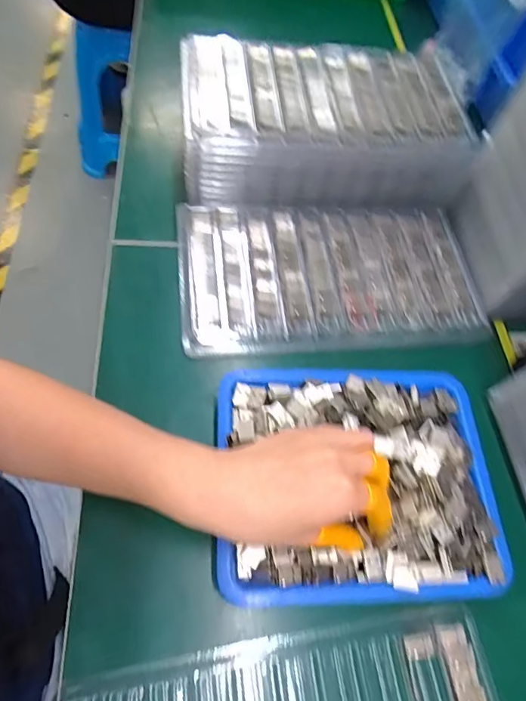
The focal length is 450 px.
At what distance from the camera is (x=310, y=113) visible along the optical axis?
0.44 meters

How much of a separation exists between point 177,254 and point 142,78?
0.36m

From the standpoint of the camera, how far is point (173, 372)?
1.322ft

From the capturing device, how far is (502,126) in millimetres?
435

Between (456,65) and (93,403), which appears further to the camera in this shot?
(456,65)

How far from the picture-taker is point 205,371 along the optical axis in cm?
40.6

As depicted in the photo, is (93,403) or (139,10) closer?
(93,403)

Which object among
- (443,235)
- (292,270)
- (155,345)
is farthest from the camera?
(443,235)

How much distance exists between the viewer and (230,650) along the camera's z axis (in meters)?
0.31

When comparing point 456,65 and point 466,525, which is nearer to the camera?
point 466,525

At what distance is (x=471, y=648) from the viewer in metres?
0.33

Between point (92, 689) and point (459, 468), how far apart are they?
0.30 metres

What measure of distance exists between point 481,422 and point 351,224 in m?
0.24

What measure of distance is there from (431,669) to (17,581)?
33.6 cm

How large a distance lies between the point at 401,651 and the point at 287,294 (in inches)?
11.71

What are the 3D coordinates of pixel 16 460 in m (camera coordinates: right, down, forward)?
(-0.171, 0.076, 0.314)

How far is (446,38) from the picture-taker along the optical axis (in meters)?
0.63

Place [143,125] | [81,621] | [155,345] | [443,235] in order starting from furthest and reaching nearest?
[143,125] → [443,235] → [155,345] → [81,621]

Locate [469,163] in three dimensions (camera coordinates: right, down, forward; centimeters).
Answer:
(21.8, -19.7, 47.9)

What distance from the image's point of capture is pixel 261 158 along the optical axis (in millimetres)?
450

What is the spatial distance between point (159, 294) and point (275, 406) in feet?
0.51

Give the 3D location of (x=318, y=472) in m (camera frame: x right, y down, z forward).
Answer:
(0.034, 0.074, 0.274)

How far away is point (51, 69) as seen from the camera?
1730mm
